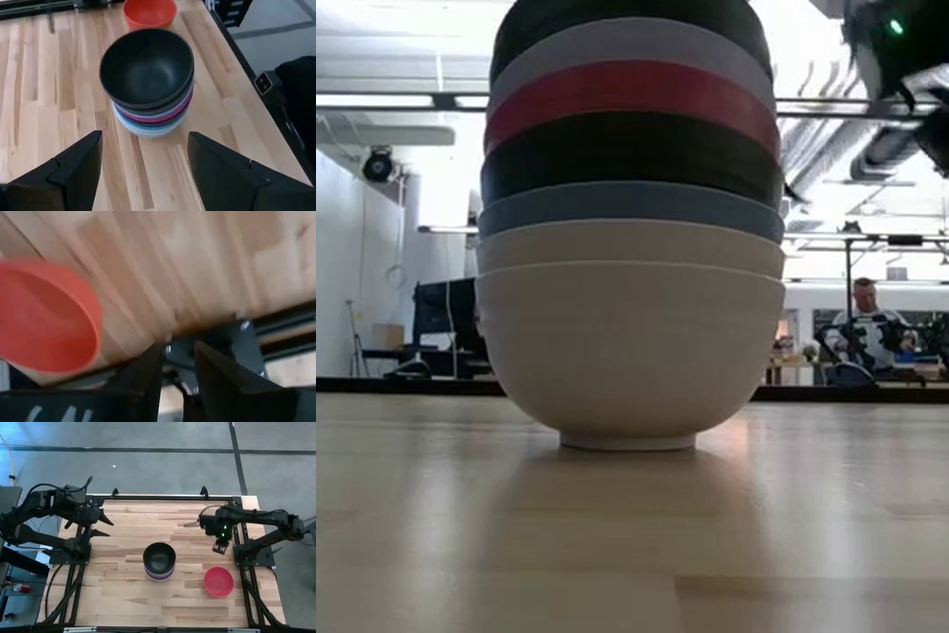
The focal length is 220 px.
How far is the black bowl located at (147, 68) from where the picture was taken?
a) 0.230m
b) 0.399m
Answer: b) 0.399m
